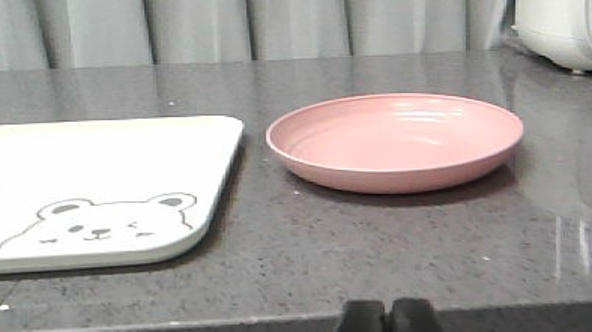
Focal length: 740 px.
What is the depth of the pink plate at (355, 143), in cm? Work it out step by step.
Physical size ≈ 18.8 cm
Edges: (268, 143), (517, 143)
Size in pixels = 517 - 268 = 249 px
Depth = focal length × physical size / size in pixels = 740 × 18.8 / 249 = 55.9 cm
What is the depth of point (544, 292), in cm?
39.8
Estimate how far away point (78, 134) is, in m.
0.664
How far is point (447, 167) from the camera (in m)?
0.494
